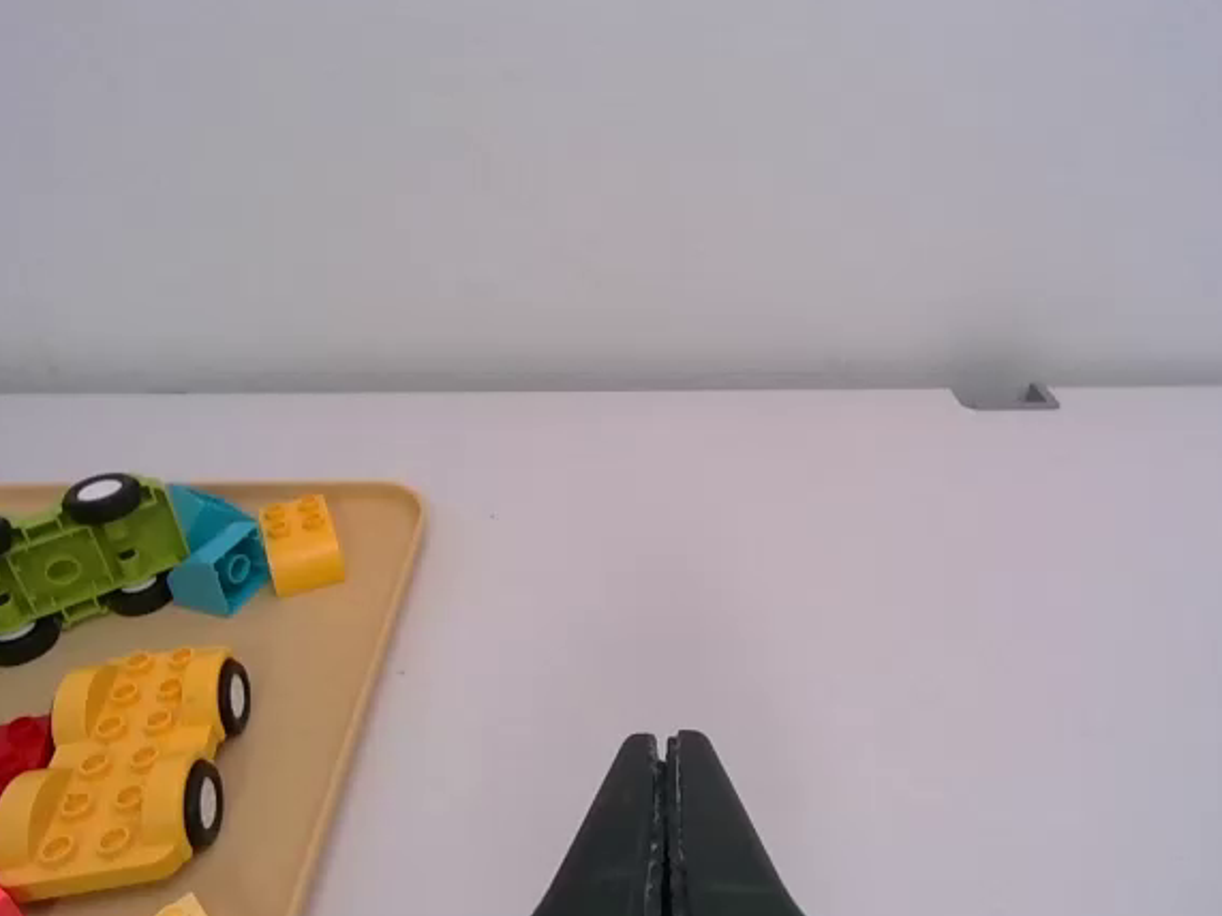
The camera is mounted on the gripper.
Q: Is the yellow block at 300,546 small enough across to fit a 7.2 centimeters opening?
A: Yes.
Q: what depth is the yellow block at 300,546 at
(in cm) Roughly is fine. Leave out the unit.
A: 39
